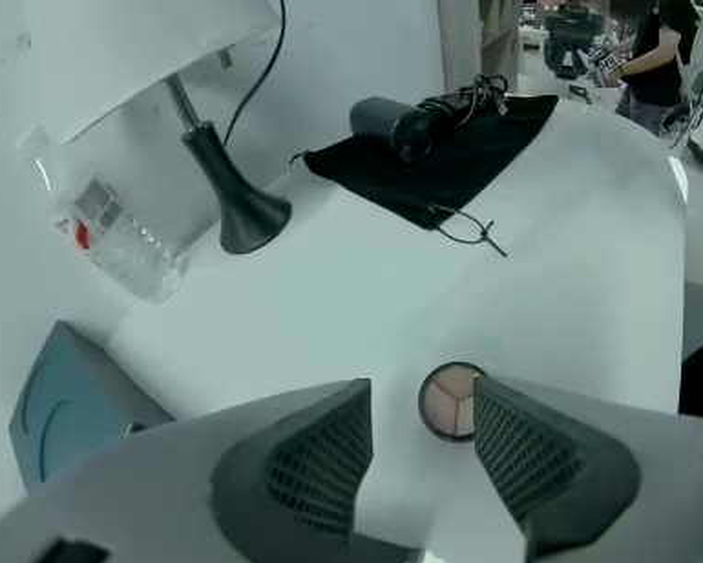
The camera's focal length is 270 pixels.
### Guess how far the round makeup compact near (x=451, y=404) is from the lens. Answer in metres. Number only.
0.157

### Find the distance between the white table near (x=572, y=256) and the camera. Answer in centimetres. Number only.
19.3

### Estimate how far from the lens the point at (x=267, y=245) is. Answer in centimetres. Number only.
32.6

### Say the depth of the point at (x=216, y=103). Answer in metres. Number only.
0.340

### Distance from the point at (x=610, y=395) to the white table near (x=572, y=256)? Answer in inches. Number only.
4.9

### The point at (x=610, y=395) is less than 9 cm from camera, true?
nope

